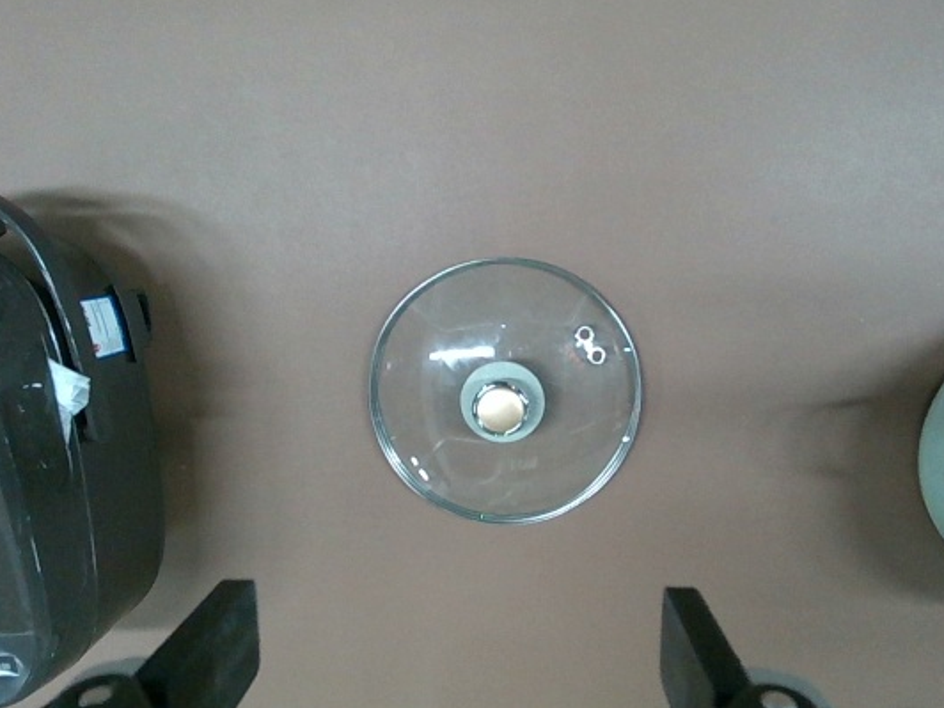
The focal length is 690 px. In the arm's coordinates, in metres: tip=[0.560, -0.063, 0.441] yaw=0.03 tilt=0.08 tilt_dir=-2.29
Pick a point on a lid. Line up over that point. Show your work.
Lid: at (504, 387)
Spot straight below the gripper: (519, 365)
Error right in the picture ≈ -0.010 m
Error up in the picture ≈ -0.015 m
Picture right, in the arm's axes = (cos(yaw), sin(yaw)) = (cos(0.03), sin(0.03)) = (1.000, 0.030)
Picture up, in the arm's axes = (-sin(yaw), cos(yaw)) = (-0.030, 1.000)
Move = error right · picture right + error up · picture up = -0.010 · (1.000, 0.030) + (-0.015) · (-0.030, 1.000) = (-0.010, -0.015) m
Goal = tip + move = (0.560, -0.063) + (-0.010, -0.015) = (0.550, -0.078) m
Length of the move = √((-0.010)² + (-0.015)²) = 0.018 m
Lined up before moving (within 0.02 m)? 0.018 < 0.02, so yes
